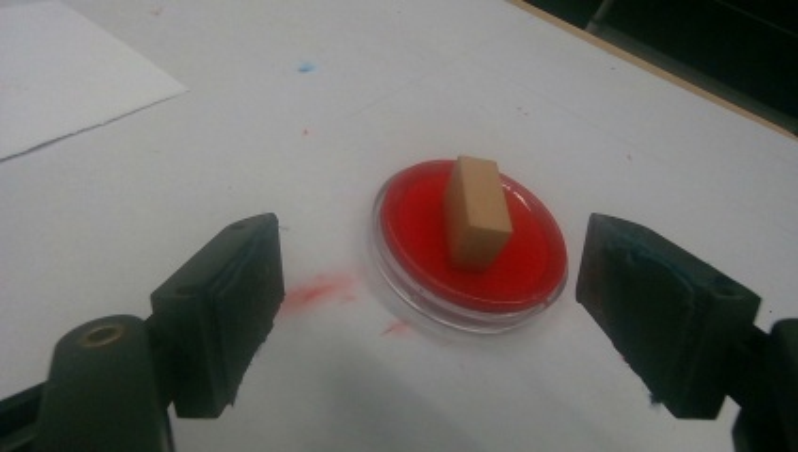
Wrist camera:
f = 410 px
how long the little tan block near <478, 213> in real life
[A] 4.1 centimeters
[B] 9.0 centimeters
[A]
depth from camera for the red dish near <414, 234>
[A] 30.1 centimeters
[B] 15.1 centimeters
[B]
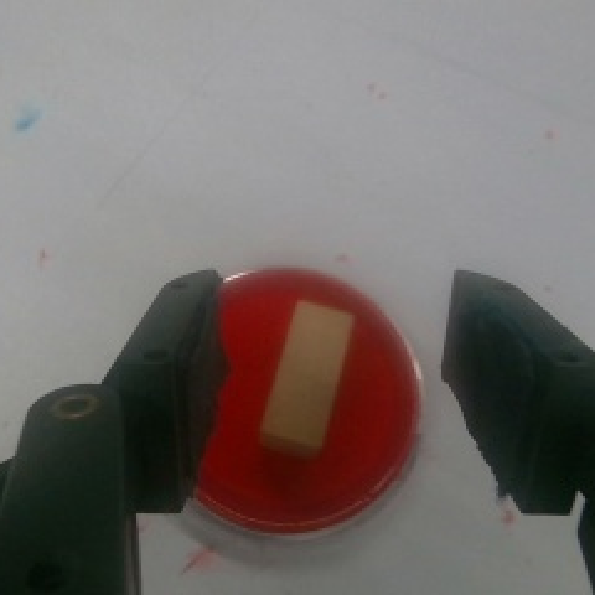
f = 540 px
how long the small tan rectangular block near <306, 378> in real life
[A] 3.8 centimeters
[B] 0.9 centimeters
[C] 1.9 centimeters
[A]
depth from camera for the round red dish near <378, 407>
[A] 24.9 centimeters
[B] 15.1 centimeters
[B]
